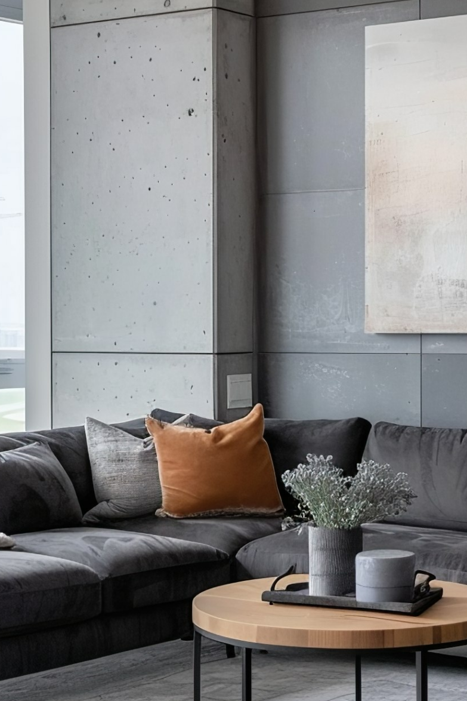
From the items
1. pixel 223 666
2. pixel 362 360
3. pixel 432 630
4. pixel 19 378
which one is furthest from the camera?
pixel 19 378

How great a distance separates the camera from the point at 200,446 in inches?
232

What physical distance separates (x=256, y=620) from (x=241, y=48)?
3.55 m

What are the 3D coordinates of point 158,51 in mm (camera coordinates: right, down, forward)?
(-330, -1323, 6685)

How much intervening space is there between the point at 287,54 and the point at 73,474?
2.13 metres

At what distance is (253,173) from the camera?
674 cm

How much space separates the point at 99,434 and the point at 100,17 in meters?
2.07

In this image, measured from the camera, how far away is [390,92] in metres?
6.24

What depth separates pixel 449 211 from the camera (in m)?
6.06

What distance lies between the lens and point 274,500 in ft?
19.6

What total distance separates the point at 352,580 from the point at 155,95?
3.22 meters

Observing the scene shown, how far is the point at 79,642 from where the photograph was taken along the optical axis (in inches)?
187

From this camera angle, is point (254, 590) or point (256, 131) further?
point (256, 131)

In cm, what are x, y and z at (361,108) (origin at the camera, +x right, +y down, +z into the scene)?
(55, -103, 641)

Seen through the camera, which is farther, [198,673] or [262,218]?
[262,218]

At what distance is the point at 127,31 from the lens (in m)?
6.80

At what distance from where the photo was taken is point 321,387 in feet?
21.5

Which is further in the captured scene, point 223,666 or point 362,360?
point 362,360

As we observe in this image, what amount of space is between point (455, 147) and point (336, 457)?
134 centimetres

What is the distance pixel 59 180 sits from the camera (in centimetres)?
706

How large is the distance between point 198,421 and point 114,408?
2.52ft

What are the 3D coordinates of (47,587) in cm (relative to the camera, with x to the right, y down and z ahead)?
(-57, 72, 460)

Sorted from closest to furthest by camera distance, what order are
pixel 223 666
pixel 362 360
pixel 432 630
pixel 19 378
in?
pixel 432 630 → pixel 223 666 → pixel 362 360 → pixel 19 378
